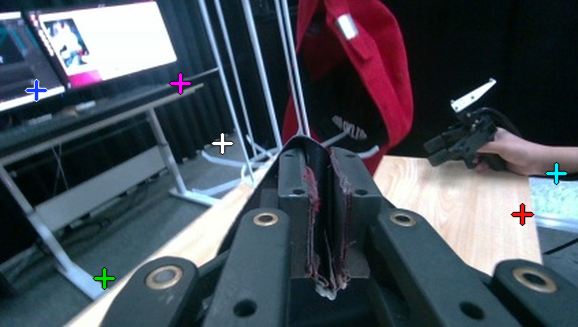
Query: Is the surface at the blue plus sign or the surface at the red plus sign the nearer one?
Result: the surface at the red plus sign
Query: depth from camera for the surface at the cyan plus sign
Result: around 54 cm
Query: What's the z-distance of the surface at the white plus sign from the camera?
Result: around 287 cm
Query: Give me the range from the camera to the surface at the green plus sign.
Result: around 144 cm
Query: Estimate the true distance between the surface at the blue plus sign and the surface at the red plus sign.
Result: around 181 cm
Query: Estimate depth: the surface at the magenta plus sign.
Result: around 137 cm
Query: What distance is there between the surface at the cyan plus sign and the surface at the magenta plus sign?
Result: around 135 cm
